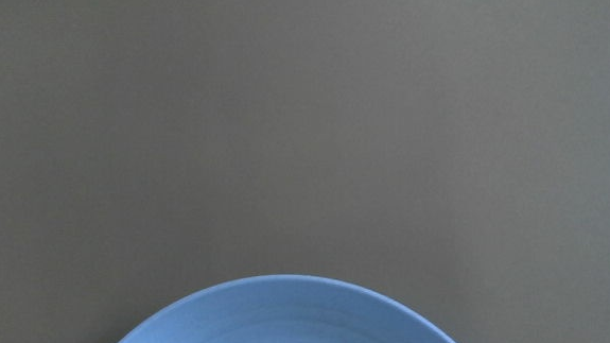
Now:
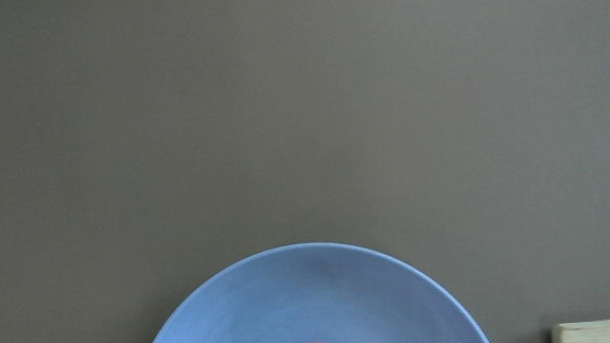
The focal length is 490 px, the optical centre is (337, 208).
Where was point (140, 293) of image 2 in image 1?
[74, 327]
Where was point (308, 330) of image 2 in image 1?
out of view
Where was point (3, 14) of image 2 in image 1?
out of view
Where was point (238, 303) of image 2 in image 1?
out of view
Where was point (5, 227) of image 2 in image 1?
out of view
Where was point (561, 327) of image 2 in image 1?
out of view
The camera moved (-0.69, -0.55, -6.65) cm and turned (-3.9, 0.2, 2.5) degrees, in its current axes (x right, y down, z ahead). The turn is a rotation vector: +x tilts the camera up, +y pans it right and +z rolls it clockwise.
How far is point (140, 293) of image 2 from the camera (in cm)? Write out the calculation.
Same point in image 1: (74, 327)
Lens distortion: small
With the camera's turn undone = (74, 327) rotated by (3.9, -0.2, -2.5) degrees = (80, 304)
Disparity in x = 80 - 140 = -60 px
Pixels from centre = 80 - 337 = -257 px
Depth = (focal length * move right - pixels from centre * move ahead) / disparity = (490 * (-0.69) - (-257) * (-6.65)) / (-60) = (-338.1 - 1709.05) / (-60) = -2047.15 / (-60) = 34.1 cm
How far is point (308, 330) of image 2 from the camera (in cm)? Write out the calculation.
Same point in image 1: out of view, so can't triangulate
Depth by eye: about 32.9 cm
